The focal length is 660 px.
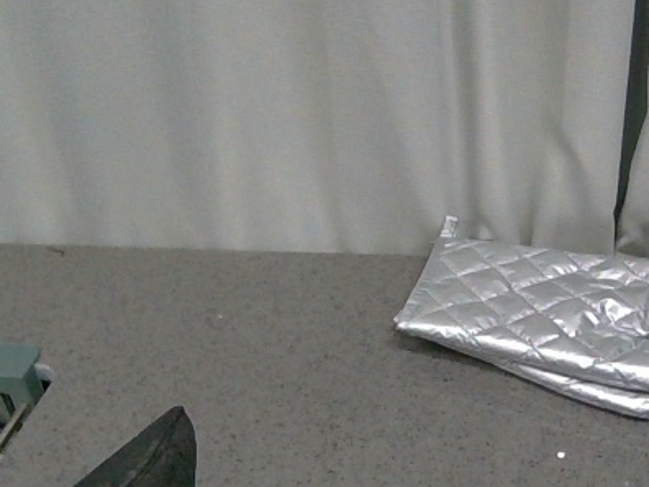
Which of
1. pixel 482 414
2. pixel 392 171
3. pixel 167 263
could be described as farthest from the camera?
pixel 167 263

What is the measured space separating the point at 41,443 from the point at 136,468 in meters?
0.43

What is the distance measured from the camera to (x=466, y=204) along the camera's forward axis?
0.63m

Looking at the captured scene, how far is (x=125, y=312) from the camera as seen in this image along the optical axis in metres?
0.59

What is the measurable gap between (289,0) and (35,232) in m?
0.36

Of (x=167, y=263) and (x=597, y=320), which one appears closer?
(x=597, y=320)

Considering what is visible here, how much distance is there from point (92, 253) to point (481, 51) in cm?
42.1

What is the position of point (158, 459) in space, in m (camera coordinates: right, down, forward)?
(-0.021, 0.028, 0.084)

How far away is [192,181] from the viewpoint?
25.68 inches

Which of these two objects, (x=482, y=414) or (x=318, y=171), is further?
(x=318, y=171)

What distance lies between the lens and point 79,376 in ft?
1.71

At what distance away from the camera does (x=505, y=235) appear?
0.64 metres

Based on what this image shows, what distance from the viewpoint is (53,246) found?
70.1 centimetres

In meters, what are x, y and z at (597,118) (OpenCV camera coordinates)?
(0.238, -0.109, 0.558)

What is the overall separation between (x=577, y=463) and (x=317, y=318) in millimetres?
248

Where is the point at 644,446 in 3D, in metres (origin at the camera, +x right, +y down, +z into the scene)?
(0.223, 0.141, 0.423)

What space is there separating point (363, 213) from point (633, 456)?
0.33 m

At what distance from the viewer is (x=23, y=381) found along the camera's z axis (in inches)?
20.38

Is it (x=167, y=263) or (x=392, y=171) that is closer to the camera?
(x=392, y=171)

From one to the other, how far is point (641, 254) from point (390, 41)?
1.046 feet

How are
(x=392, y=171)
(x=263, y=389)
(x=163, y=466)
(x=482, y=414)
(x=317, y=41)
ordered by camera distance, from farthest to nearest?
1. (x=392, y=171)
2. (x=317, y=41)
3. (x=263, y=389)
4. (x=482, y=414)
5. (x=163, y=466)

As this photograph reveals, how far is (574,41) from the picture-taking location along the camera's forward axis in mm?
534

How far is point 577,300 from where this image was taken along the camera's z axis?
512 millimetres
